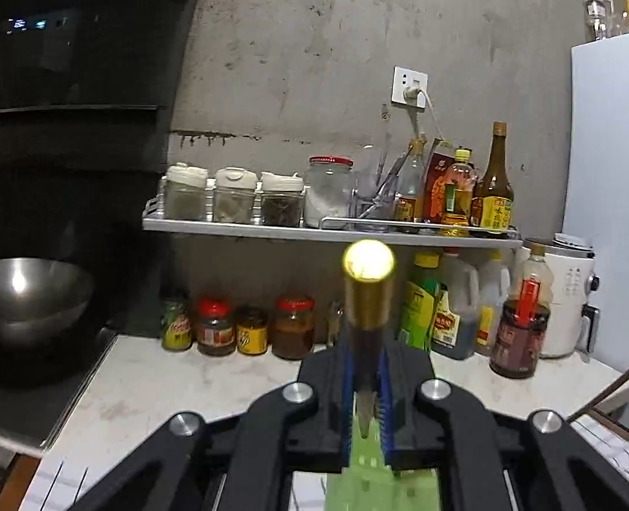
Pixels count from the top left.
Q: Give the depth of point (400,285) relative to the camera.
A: 80.9 cm
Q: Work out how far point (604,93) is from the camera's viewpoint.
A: 68.1 cm
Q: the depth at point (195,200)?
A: 62.7 cm
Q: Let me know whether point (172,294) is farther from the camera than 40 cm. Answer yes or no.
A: yes
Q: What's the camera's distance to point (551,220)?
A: 89.7 cm
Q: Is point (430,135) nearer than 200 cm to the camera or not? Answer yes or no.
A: yes
